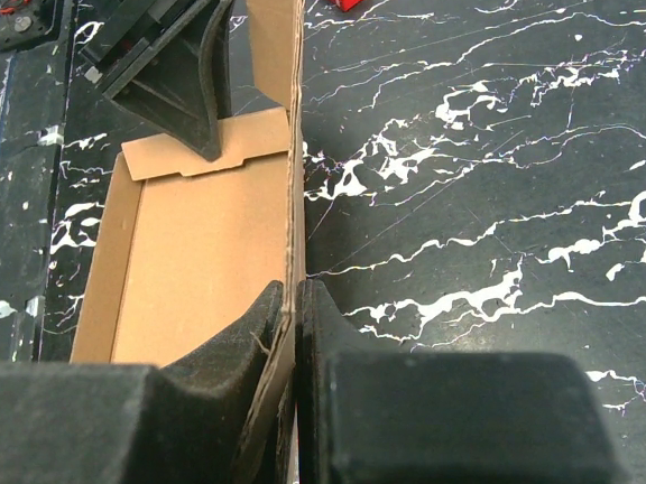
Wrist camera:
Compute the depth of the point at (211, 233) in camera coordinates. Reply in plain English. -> The camera is 29.5 cm from the point at (211, 233).
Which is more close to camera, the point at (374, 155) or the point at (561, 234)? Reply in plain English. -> The closer one is the point at (561, 234).
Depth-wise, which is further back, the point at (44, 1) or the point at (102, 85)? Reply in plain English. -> That's the point at (44, 1).
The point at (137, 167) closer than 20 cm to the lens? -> No.
